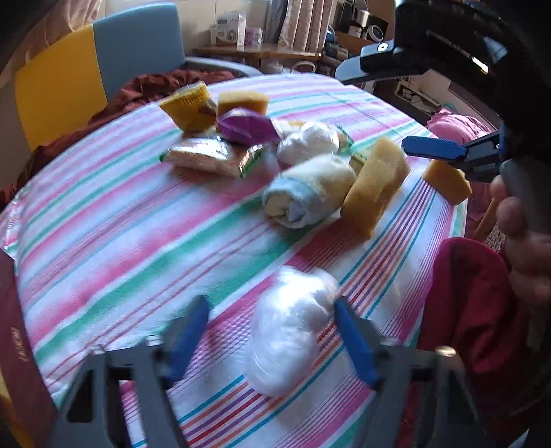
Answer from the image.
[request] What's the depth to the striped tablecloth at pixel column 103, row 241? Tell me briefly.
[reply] Roughly 5.6in.
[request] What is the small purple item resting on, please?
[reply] On the striped cloth
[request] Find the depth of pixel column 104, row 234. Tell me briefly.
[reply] Pixel column 104, row 234 sits about 5.8in away.
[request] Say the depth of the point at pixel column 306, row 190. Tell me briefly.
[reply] I'd say 5.1in.
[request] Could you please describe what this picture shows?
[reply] A dark gripper is over a colourful striped cloth with a group of small crumpled and blocky items on it, while a person's hand holds another dark tool at the right.
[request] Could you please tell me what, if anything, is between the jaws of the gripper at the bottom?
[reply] A blurry white object
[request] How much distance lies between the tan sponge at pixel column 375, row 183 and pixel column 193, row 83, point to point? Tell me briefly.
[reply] Roughly 24.7in in a straight line.
